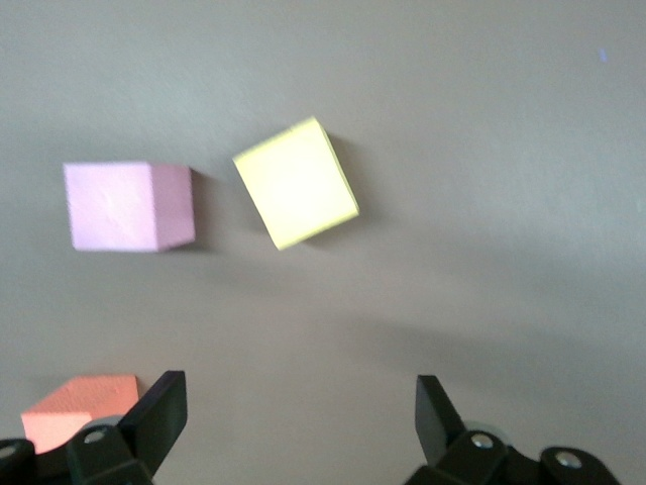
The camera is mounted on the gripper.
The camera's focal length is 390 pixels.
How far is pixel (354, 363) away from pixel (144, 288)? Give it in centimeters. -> Best guess: 19.3 cm.
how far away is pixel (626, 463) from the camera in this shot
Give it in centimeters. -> Around 32.3 cm.
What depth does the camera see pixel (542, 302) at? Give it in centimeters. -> I'd estimate 30.8 cm.
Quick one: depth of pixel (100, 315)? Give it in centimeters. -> Looks like 34.8 cm.
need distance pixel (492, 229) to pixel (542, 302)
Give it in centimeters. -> It comes to 7.2 cm.
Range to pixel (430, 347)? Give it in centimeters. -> 32.3 cm from the camera.
